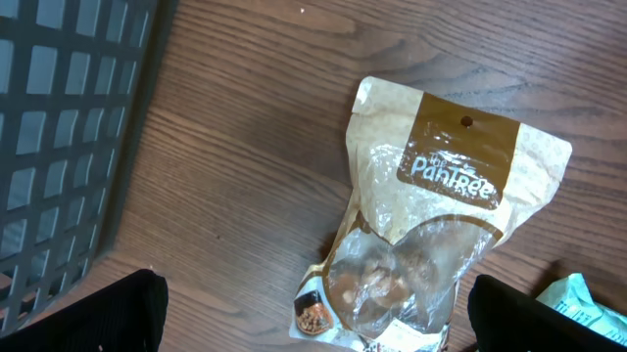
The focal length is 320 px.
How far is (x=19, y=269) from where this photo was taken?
20.6 centimetres

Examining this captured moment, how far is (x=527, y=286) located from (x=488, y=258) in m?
0.04

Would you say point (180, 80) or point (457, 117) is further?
point (180, 80)

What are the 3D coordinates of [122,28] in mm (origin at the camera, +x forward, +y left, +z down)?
(209, 128, -99)

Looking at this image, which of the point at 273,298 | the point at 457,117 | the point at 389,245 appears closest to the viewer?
the point at 457,117

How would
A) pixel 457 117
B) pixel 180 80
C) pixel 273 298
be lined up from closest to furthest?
pixel 457 117 → pixel 180 80 → pixel 273 298

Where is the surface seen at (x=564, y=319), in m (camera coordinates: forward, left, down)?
(0.067, -0.053, 0.030)

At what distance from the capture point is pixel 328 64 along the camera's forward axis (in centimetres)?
25.6

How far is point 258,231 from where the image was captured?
11.66 inches

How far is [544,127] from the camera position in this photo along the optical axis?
23.4cm

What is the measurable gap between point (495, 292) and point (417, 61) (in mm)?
202

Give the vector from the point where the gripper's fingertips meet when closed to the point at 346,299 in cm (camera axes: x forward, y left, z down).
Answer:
(15.7, -2.5, 6.4)

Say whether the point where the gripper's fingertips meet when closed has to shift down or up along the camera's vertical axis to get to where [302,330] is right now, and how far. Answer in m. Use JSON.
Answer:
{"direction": "down", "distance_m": 0.093}

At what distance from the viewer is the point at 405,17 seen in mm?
239

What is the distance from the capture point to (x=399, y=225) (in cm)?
23.5

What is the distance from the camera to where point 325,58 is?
10.08 inches

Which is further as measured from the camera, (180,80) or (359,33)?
(180,80)

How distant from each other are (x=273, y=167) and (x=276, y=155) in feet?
0.04

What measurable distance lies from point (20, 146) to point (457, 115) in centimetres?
26.1

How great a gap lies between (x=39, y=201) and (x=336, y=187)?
207mm

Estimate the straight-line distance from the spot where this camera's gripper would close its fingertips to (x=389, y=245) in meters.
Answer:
0.16

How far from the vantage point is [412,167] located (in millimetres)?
221

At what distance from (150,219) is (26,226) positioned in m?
0.12

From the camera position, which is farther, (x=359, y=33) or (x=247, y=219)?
(x=247, y=219)

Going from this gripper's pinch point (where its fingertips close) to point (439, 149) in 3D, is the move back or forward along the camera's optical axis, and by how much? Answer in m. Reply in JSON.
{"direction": "forward", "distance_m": 0.118}

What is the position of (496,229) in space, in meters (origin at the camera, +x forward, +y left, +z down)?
(0.214, -0.122, 0.036)

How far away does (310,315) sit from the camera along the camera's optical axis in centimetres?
26.0
